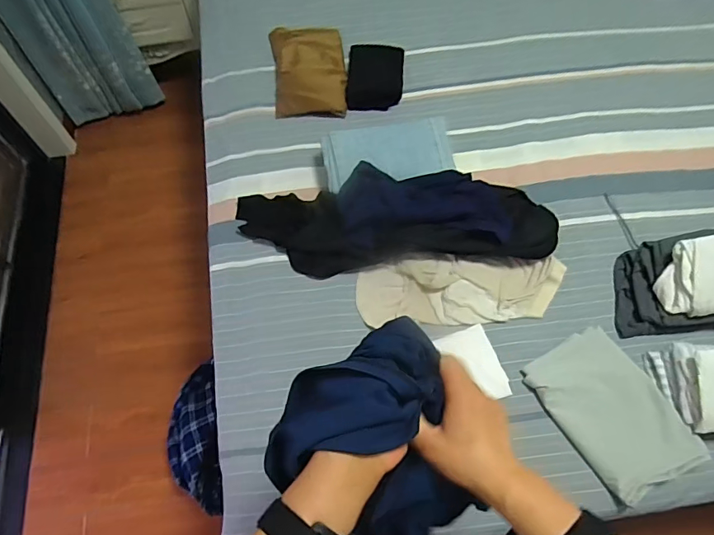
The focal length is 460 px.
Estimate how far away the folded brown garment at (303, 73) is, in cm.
113.2
